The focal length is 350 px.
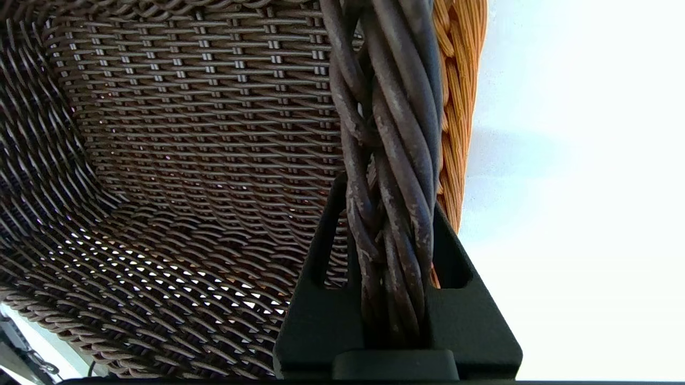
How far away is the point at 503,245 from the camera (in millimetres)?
267

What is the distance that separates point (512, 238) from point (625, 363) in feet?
0.46

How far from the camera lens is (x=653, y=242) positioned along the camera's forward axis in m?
0.23

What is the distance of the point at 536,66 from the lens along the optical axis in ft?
0.68

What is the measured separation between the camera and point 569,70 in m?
0.20

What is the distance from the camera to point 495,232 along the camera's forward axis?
0.27 meters

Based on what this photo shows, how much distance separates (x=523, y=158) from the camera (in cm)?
23.3

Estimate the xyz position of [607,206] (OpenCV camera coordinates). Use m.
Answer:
(0.175, 0.007, 0.227)

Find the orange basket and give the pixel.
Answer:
(455,106)

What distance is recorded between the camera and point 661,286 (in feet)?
0.78

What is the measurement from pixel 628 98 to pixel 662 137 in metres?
0.03

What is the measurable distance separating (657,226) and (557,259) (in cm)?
6.1

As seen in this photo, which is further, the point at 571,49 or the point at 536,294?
the point at 536,294

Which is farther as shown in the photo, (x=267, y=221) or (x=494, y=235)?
(x=494, y=235)

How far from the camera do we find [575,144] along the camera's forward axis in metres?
0.22

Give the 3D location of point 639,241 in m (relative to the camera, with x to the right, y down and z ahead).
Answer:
(0.199, 0.032, 0.229)

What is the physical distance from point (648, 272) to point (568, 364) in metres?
0.11

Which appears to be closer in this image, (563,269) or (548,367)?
(563,269)
